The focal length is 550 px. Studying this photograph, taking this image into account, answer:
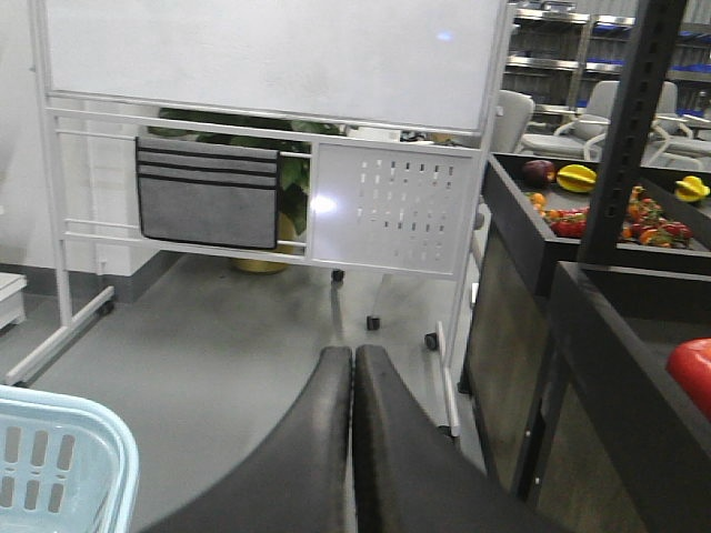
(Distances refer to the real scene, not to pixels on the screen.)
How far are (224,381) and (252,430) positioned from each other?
247 millimetres

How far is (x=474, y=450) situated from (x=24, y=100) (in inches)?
72.22

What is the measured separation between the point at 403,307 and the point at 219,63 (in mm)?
1255

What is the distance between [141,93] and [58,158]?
343 mm

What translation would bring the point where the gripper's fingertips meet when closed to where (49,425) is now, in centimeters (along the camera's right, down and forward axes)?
(-19.2, 8.2, 23.2)

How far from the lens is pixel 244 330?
6.634 ft

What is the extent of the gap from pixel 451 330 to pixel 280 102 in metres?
0.83

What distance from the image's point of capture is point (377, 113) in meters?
1.46

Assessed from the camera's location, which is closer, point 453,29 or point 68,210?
point 453,29

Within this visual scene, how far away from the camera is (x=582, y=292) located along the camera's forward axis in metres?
0.73

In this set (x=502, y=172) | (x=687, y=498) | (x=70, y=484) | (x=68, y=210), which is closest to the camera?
(x=70, y=484)

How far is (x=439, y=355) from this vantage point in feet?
6.43

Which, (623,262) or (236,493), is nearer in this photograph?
(236,493)

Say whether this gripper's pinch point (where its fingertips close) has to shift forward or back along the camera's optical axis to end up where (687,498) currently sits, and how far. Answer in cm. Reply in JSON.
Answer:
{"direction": "forward", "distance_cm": 34.7}

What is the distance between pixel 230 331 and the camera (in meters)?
2.00

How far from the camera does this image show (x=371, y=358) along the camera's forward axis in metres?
0.11

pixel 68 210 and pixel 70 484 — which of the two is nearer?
pixel 70 484

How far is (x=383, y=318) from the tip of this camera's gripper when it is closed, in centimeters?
208.8

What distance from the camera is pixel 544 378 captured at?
3.243 ft

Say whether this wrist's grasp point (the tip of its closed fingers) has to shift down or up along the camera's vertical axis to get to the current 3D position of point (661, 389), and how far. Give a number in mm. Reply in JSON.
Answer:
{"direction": "down", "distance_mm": 102}

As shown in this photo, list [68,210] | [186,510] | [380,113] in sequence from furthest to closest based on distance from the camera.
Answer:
1. [68,210]
2. [380,113]
3. [186,510]

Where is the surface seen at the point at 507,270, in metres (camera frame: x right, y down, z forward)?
(0.374, 0.049, 1.330)

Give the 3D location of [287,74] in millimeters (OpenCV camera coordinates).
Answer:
(-171, -459, 1441)

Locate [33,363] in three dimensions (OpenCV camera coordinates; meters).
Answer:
(-0.938, 0.335, 1.635)

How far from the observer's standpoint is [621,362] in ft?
1.97

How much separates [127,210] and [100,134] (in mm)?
367

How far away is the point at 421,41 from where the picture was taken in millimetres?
1389
